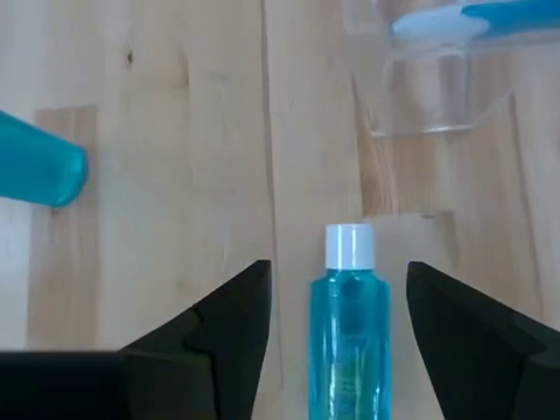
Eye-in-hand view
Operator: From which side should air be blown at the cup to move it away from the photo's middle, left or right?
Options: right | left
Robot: left
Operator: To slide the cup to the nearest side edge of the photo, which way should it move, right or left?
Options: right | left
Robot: right
